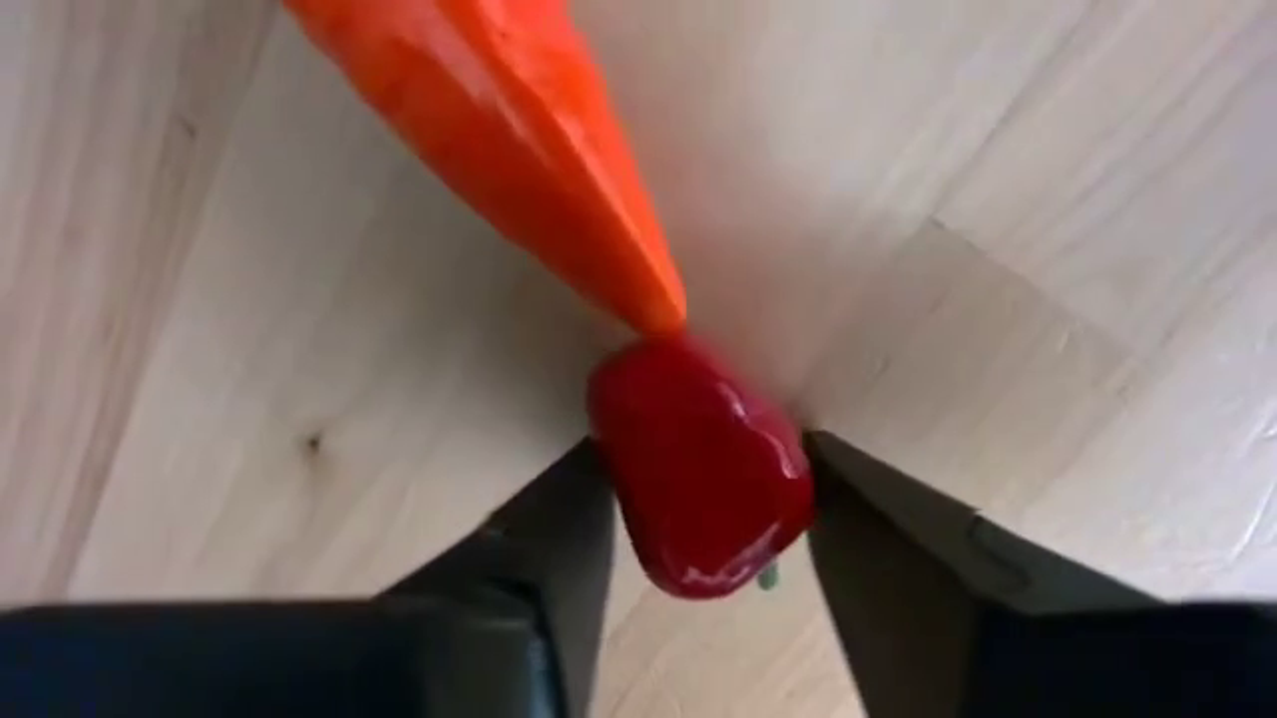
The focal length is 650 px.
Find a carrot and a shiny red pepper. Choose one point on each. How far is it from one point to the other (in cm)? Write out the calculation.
Carrot: at (471, 70), depth ≈ 6.6 cm
Shiny red pepper: at (703, 445), depth ≈ 8.1 cm
Difference in the image plane ≈ 4.8 cm
Depth difference = 8.1 - 6.6 = 1.5 cm
Total distance = √(difference in the image plane² + depth difference²) = √(4.8² + 1.5²) = 5.0 cm
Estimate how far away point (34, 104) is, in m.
0.099
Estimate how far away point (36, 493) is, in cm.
12.1
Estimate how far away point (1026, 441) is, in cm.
10.9
